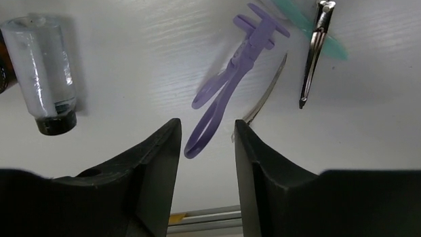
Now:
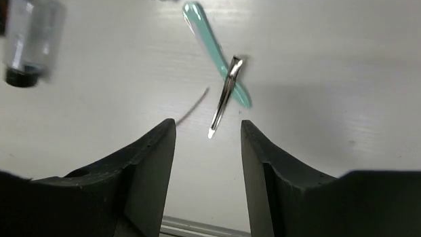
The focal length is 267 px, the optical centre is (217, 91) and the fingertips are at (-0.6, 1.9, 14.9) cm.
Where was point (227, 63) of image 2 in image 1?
[307, 14]
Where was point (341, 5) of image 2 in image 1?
out of view
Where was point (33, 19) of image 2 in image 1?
[41, 49]
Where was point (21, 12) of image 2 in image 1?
[22, 47]
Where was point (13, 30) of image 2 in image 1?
[23, 73]
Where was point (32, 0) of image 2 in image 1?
[29, 27]
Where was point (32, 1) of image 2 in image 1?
[28, 28]
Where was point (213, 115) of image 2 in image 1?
[300, 82]
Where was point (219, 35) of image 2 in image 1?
out of view
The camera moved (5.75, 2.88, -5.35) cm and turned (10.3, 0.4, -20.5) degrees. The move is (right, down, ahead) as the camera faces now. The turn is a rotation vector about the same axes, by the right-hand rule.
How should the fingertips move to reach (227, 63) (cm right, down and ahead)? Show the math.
Same point in image 1: (307, 14)
Lens distortion: small
With the camera's turn undone = (307, 14) rotated by (-10.3, -0.4, 20.5) degrees = (315, 98)
Shift in x = 315 - 227 = 88 px
Pixels from centre = 315 - 217 = 98 px
Depth = (focal length * move right - pixels from centre * move ahead) / shift = (267 * 5.75 - 98 * (-5.35)) / 88 = (1535.25 - (-524.3)) / 88 = 2059.55 / 88 = 23.4 cm
Right of the camera = (x - centre x) * depth / focal length = (227 - 217) * 23.4 / 267 = 0.9 cm
Down from the camera = (y - centre y) * depth / focal length = (63 - 91) * 23.4 / 267 = -2.5 cm
Offset = (right, down, depth) - fingertips = (0.9, -2.5, 23.4) - (-0.6, 1.9, 14.9) = (1.5, -4.4, 8.5) cm
Would the fingertips close on that exact spot? no
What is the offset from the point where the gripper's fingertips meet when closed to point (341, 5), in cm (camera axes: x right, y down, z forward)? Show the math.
Same point in image 1: out of view, so can't triangulate
Estimated depth: about 20.0 cm
Right of the camera = (x - centre x) * depth / focal length = (341 - 217) * 20.0 / 267 = 9.3 cm
Down from the camera = (y - centre y) * depth / focal length = (5 - 91) * 20.0 / 267 = -6.4 cm
Offset = (right, down, depth) - fingertips = (9.3, -6.4, 20.0) - (-0.6, 1.9, 14.9) = (9.9, -8.3, 5.1) cm
Would the fingertips close on that exact spot? no
